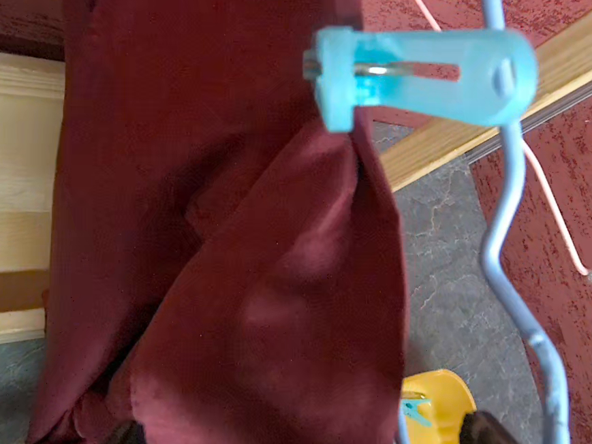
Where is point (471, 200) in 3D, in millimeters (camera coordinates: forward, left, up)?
(822, -317, 39)

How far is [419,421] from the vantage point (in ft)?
1.98

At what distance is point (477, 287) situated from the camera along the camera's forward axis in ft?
2.47

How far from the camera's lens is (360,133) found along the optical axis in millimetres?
111

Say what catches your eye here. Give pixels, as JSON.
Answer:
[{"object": "teal clothespin", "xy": [422, 75]}]

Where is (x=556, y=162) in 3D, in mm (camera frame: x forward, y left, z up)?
(769, -445, 97)

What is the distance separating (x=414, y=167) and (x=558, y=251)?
405 mm

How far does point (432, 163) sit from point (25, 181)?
41.3 centimetres

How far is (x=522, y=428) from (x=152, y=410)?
0.73m

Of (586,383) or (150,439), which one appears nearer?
(150,439)

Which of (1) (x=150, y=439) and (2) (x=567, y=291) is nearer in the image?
(1) (x=150, y=439)

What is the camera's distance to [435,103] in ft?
0.31

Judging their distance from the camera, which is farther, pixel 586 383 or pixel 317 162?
pixel 586 383

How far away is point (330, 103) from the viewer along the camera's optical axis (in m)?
0.10

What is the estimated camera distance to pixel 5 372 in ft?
1.30

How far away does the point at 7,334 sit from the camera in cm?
36.5

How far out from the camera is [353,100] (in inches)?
4.01

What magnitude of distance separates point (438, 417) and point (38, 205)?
0.52m
